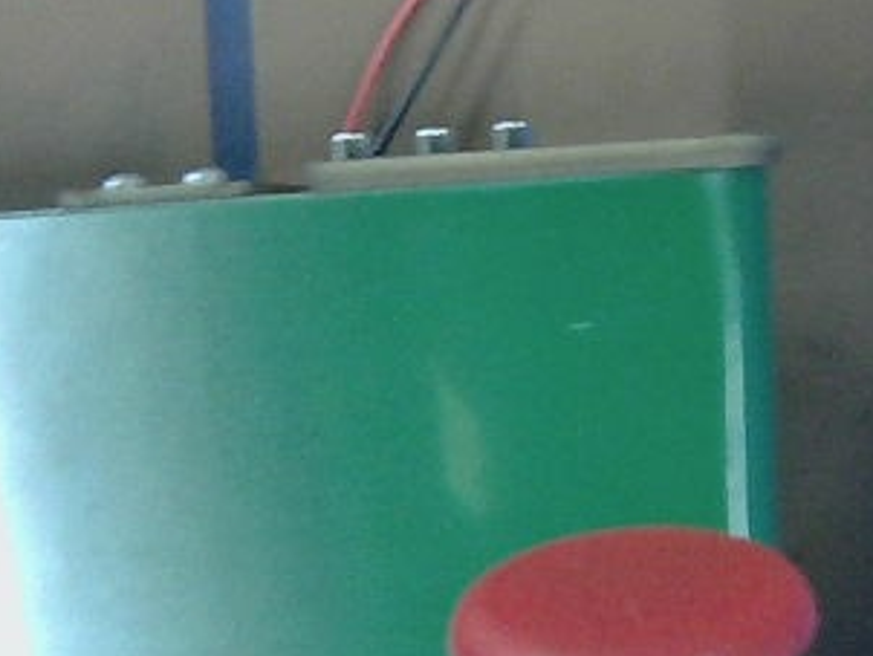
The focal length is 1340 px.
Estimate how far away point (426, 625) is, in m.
0.243
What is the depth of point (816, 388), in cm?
30.7
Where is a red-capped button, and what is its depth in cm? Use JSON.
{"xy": [620, 634], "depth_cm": 14.8}
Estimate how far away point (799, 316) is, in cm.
30.4
